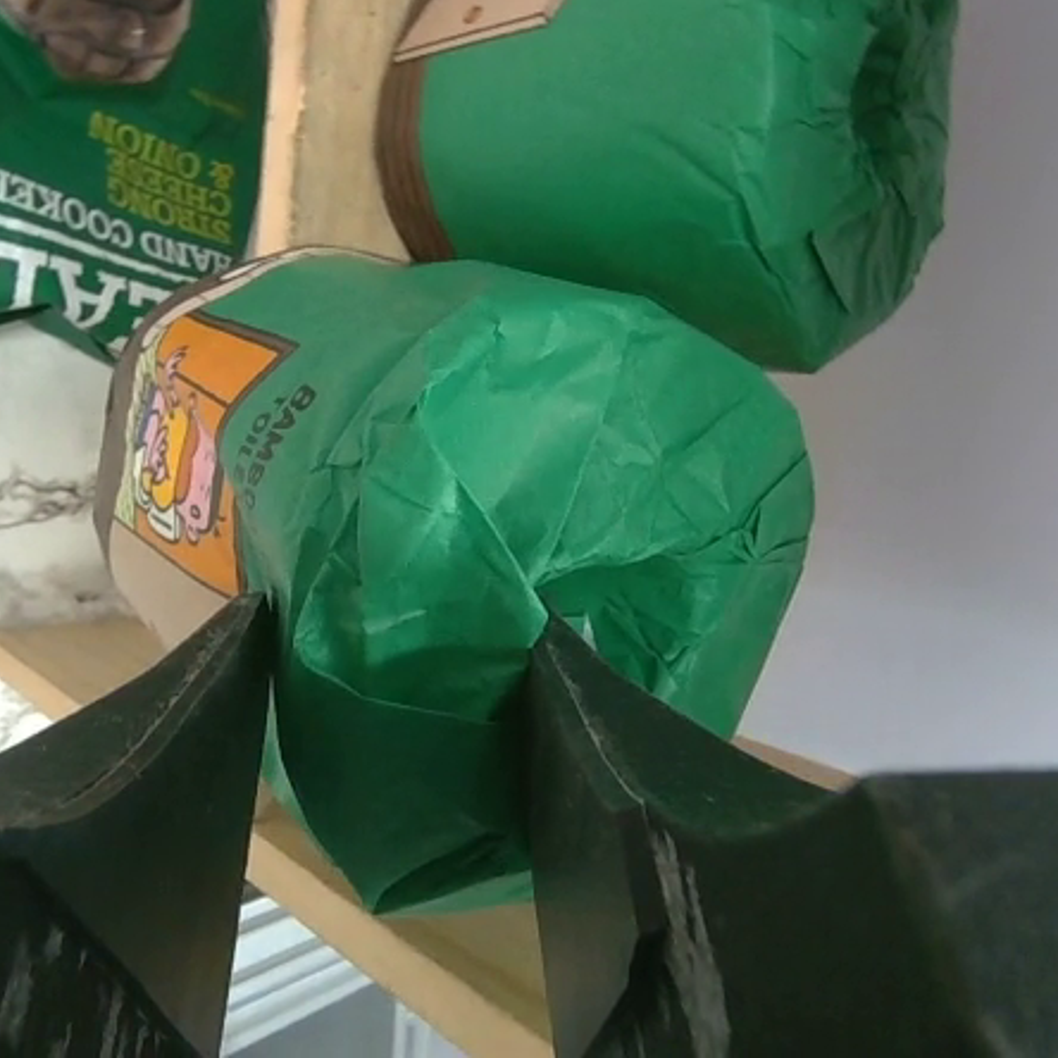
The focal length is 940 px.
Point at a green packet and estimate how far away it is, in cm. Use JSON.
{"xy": [432, 456], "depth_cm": 12.0}
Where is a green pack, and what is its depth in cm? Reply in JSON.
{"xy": [687, 110], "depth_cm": 18.1}
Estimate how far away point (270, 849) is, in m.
0.242
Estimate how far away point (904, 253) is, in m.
0.227
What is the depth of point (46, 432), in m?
0.414
